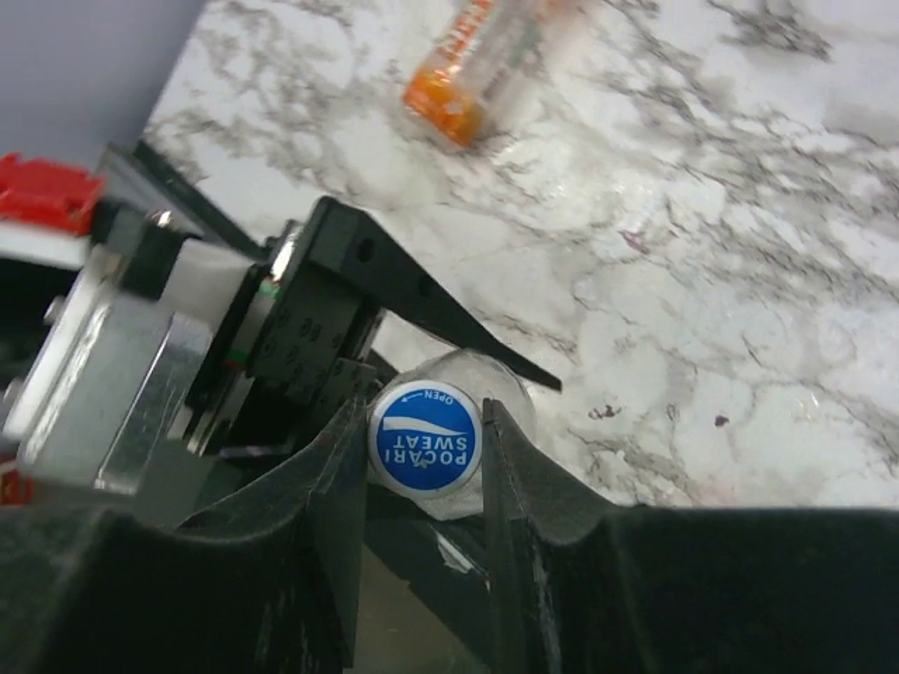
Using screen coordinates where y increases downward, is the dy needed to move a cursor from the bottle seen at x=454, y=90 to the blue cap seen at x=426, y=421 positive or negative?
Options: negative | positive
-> positive
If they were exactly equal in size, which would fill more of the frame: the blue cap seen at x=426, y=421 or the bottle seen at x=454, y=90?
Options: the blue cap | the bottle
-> the blue cap
